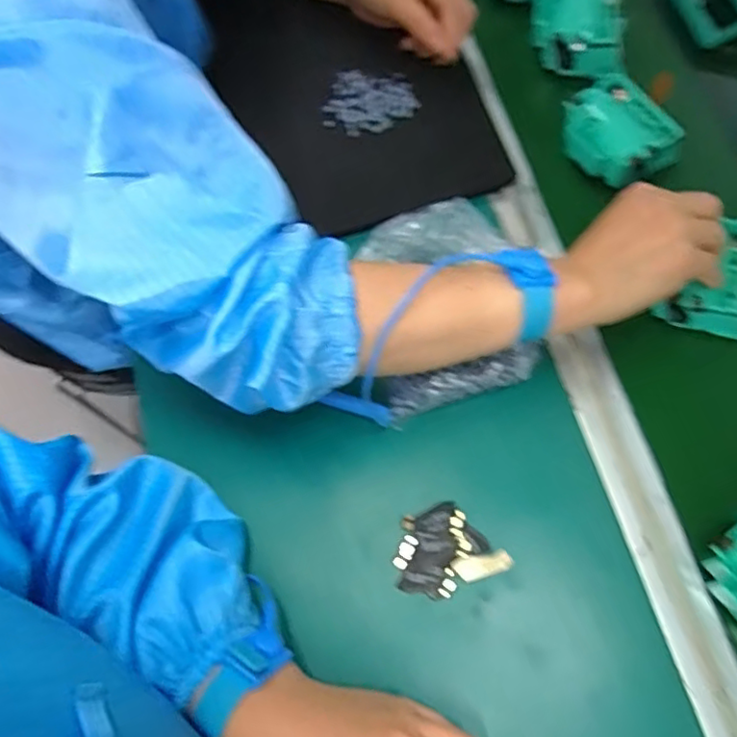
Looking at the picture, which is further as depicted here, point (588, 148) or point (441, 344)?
point (588, 148)

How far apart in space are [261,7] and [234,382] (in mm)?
431

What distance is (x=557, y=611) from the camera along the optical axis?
14.20 inches

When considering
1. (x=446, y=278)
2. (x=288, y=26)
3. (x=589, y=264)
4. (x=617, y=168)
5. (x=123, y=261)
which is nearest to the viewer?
(x=123, y=261)

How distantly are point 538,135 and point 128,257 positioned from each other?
442 millimetres

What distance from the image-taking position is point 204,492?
0.419 metres

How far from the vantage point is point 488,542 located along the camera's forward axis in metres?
0.390

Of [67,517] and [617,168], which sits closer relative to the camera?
[67,517]

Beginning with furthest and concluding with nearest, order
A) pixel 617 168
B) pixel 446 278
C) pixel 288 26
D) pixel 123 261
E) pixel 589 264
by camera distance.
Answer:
pixel 288 26 > pixel 617 168 > pixel 589 264 > pixel 446 278 > pixel 123 261

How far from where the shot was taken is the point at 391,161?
1.668 feet

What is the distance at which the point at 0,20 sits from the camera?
0.283m

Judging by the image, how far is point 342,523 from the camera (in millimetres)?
419

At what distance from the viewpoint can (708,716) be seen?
333 mm

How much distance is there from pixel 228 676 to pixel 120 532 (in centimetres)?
10.6

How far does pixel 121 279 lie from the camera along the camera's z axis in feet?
0.995

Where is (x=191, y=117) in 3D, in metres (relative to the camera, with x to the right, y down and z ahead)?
(-0.083, -0.118, 0.316)

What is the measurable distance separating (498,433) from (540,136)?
0.331 m

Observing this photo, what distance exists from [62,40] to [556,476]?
352 mm

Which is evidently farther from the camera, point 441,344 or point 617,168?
point 617,168

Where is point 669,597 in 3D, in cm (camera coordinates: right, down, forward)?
(19.4, 14.7, 36.3)

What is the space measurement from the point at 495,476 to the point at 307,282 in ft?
0.613

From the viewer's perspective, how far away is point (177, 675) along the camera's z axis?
12.67 inches

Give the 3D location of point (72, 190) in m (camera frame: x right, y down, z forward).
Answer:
(-0.138, -0.082, 0.312)
